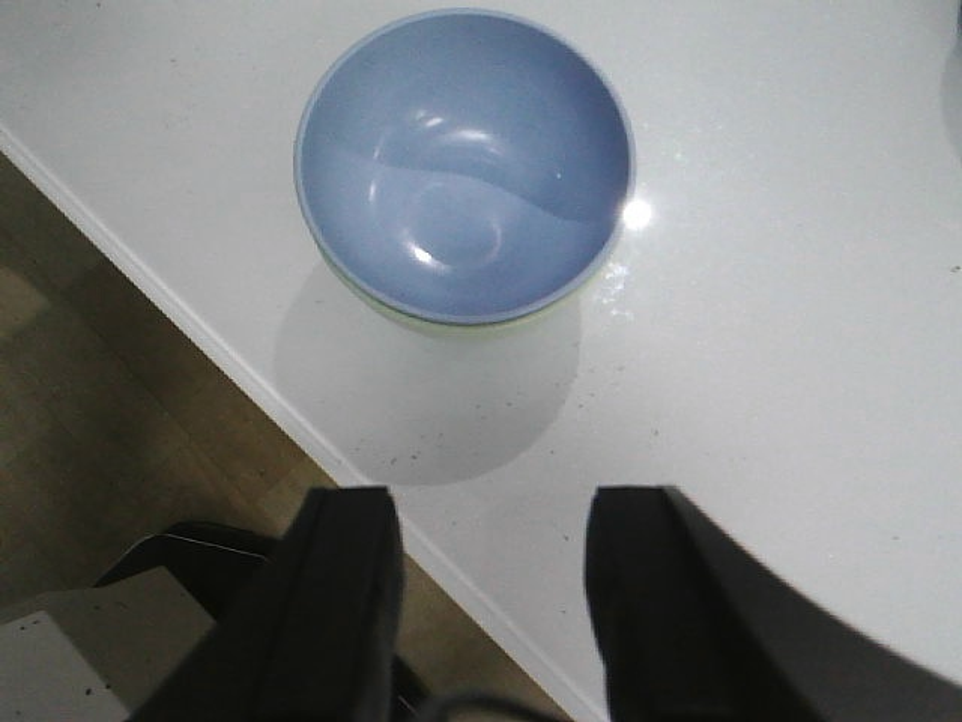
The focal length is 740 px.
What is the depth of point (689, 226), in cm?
36.6
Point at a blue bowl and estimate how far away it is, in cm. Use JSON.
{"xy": [462, 154], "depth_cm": 34.8}
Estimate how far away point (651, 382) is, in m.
0.34
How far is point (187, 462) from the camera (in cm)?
119.0
